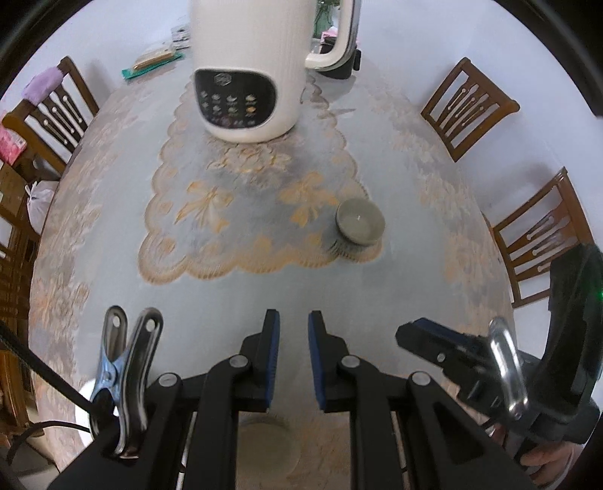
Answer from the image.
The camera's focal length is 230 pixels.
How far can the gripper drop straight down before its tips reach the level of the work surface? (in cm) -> 10.1 cm.
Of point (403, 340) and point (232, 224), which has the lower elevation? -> Point (232, 224).
